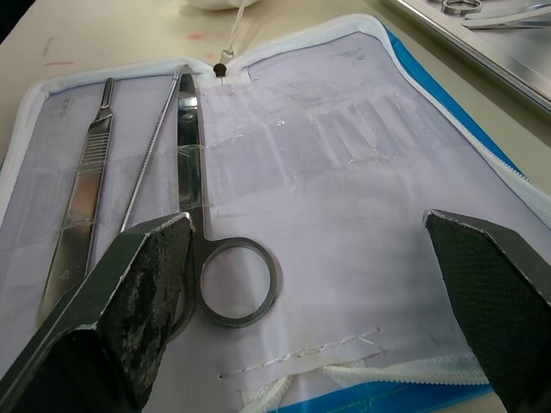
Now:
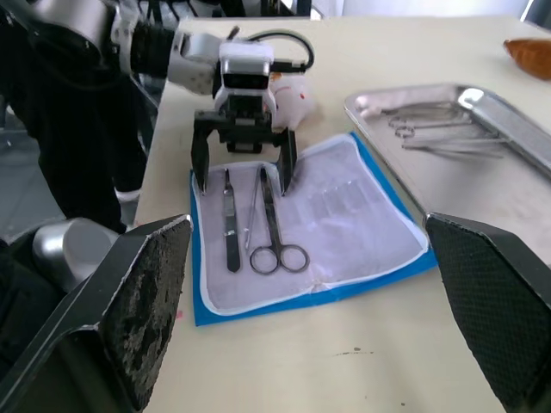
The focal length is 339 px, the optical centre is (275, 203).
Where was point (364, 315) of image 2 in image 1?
out of view
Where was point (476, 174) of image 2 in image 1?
out of view
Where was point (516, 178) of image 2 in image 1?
out of view
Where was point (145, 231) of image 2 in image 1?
on the gripper
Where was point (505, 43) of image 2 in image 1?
out of view
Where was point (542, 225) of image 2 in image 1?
out of view
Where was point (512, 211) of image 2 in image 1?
out of view
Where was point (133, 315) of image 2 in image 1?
on the gripper
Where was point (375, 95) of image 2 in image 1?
out of view
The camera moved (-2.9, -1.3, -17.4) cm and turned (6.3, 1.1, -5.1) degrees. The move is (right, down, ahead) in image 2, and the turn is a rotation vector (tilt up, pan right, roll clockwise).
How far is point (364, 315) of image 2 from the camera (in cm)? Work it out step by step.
Match in image 1: out of view, so can't triangulate
Estimated depth ≈ 23.4 cm
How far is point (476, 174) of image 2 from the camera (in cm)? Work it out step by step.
Match in image 1: out of view, so can't triangulate
Estimated depth ≈ 34.8 cm
